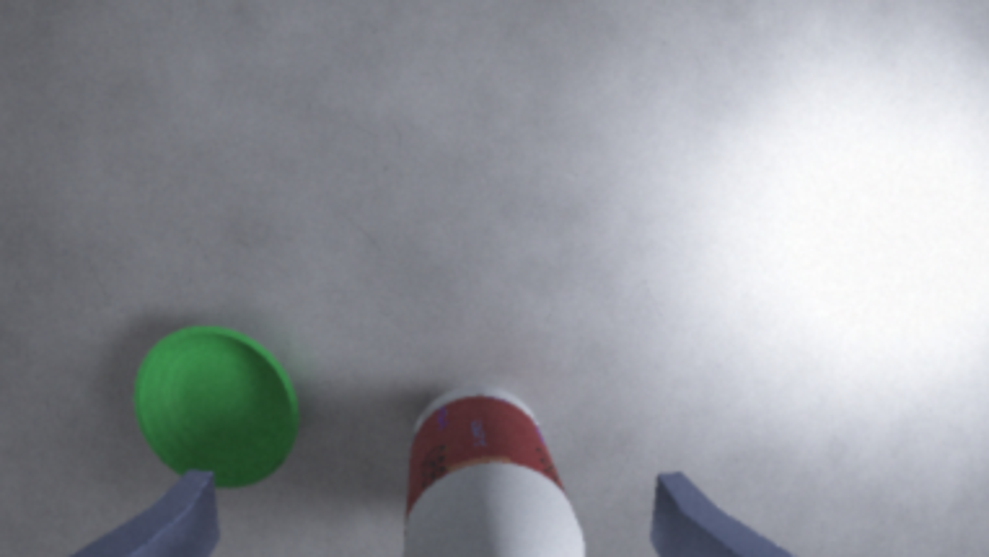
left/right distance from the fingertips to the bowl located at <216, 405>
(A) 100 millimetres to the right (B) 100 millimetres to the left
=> (B) 100 millimetres to the left
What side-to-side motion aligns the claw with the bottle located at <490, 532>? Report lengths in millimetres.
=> 16 millimetres to the right
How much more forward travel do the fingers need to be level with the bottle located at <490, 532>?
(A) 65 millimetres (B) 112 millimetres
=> (A) 65 millimetres
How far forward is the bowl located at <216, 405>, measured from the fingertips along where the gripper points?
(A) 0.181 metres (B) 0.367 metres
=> (A) 0.181 metres
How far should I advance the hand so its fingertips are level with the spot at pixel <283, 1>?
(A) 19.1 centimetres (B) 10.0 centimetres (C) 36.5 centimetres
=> (A) 19.1 centimetres
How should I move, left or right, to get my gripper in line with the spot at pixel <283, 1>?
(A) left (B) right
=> (A) left
